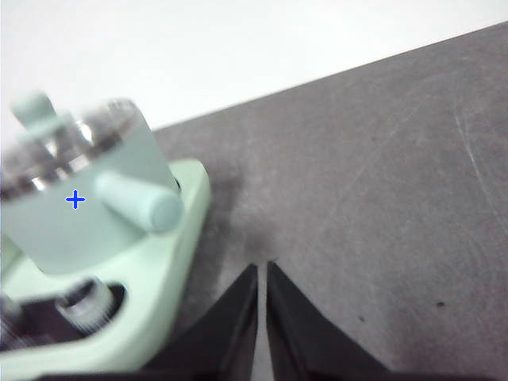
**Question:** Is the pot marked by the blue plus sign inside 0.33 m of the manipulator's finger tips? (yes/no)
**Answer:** Yes

